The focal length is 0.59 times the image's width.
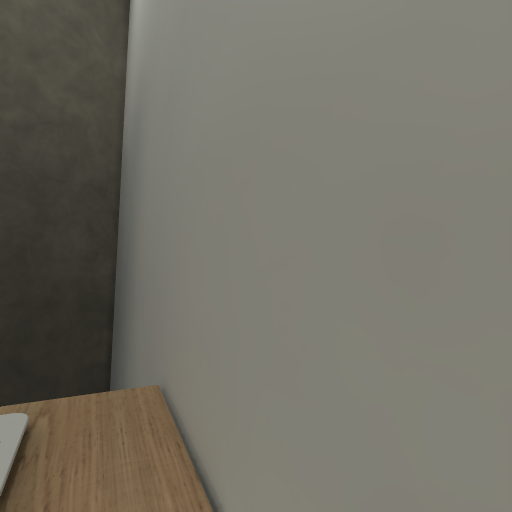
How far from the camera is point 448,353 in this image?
0.107 m

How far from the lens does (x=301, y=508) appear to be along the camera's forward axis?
17.4cm

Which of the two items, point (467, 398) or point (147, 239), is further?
point (147, 239)

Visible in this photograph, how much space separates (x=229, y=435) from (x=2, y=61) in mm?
2029

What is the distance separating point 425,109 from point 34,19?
7.065 feet

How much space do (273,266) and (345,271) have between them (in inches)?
2.72

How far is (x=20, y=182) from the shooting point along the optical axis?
1.548m

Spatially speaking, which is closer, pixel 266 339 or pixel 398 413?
pixel 398 413

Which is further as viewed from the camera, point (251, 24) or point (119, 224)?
point (119, 224)

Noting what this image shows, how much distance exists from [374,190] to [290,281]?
0.078 m

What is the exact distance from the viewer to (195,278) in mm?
377

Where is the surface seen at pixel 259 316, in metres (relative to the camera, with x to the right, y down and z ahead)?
(0.003, 0.044, 0.228)

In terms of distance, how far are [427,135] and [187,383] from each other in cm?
36.9

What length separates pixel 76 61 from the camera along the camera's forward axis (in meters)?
1.635

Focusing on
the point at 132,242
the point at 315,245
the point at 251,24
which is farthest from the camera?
the point at 132,242

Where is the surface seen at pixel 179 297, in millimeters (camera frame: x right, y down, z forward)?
(-108, 59, 442)

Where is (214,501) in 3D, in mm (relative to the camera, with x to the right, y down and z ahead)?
(-39, 228, 290)

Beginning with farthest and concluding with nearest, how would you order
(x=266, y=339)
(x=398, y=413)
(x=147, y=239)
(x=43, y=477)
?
(x=147, y=239) > (x=43, y=477) > (x=266, y=339) > (x=398, y=413)

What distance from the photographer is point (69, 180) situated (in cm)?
164.2

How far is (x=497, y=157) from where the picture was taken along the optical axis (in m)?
0.096

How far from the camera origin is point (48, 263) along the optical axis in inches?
63.57

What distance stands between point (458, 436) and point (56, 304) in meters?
1.907

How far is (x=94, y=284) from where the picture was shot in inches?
67.54
